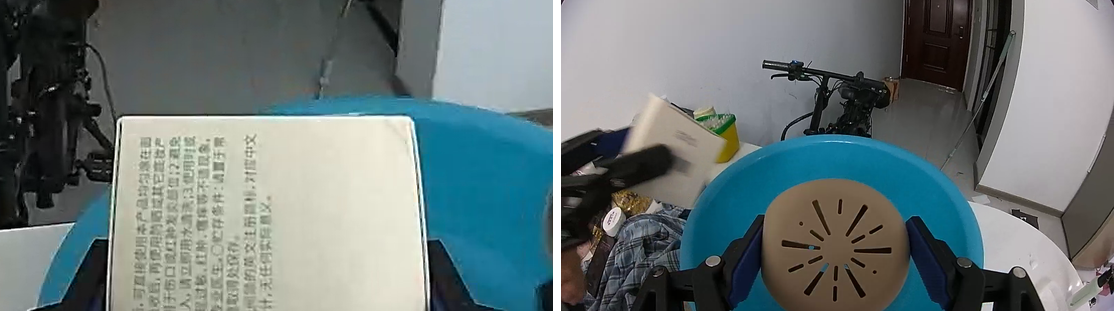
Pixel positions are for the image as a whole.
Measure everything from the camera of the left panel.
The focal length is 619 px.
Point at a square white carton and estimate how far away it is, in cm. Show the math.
Location: (264, 278)
Opposite edges: (111, 281), (427, 280)
Size in pixels = sqrt((427 - 111)^2 + (281 - 280)^2) = 316 px
Actual size ≈ 5.4 cm
Distance = focal length * actual size / size in pixels = 619 * 5.4 / 316 = 10.6 cm
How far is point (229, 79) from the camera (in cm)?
216.8
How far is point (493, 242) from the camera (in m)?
0.387
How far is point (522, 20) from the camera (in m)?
1.609
